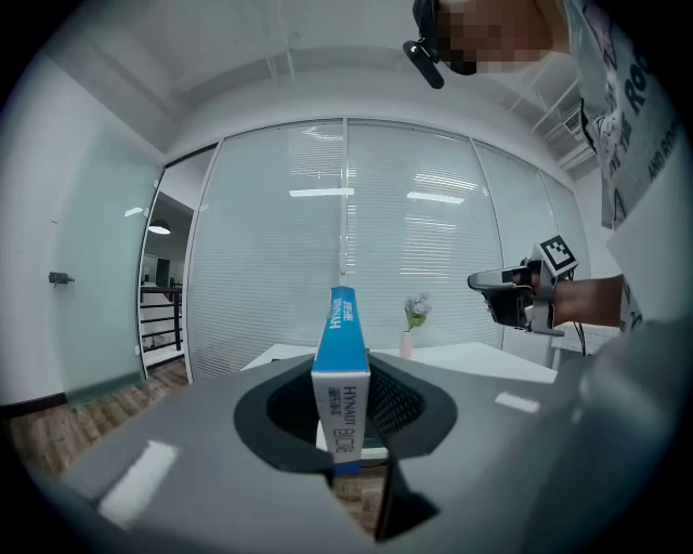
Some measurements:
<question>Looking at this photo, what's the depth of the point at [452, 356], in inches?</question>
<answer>24.9 in</answer>
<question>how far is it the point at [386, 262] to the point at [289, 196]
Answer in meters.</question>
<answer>0.721 m</answer>
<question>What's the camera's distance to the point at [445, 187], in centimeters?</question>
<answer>91.3 cm</answer>
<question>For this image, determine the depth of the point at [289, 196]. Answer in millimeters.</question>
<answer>946 mm</answer>
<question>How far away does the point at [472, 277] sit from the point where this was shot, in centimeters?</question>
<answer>24.9 cm</answer>
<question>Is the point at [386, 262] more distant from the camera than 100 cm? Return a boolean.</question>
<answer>false</answer>
